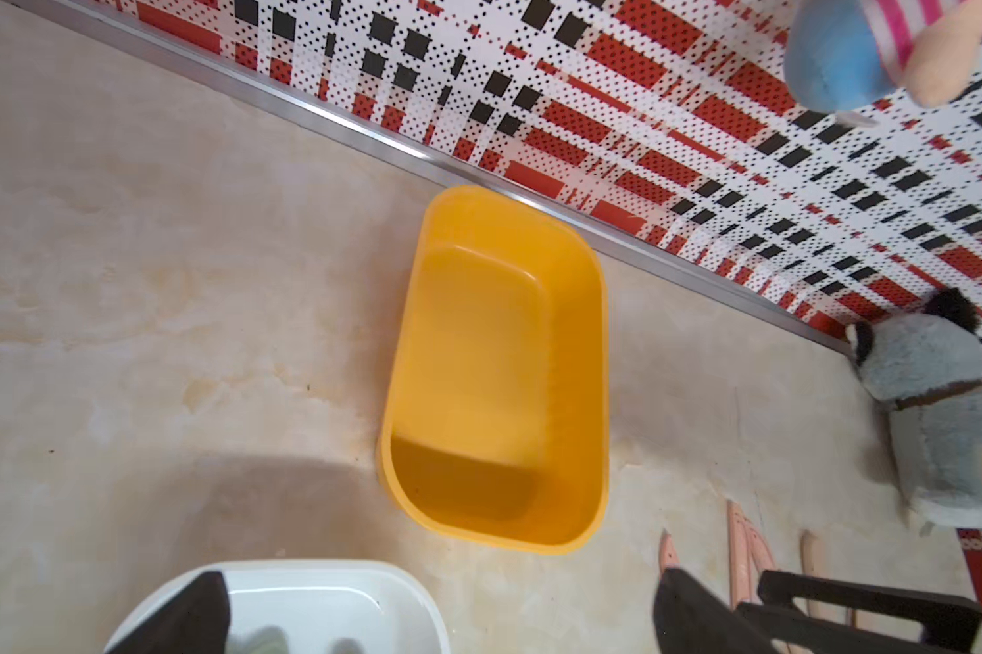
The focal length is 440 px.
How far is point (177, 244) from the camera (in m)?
0.320
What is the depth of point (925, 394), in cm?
52.1
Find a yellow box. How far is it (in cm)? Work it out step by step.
Position in the image: (492, 449)
Edges: (397, 349), (606, 389)
Apparent span = √((606 − 397)² + (389 − 349)²) = 213 px
True span ≈ 16.5 cm
Depth = focal length × true span / apparent span = 440 × 16.5 / 213 = 34.1 cm
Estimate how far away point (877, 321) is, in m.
0.594
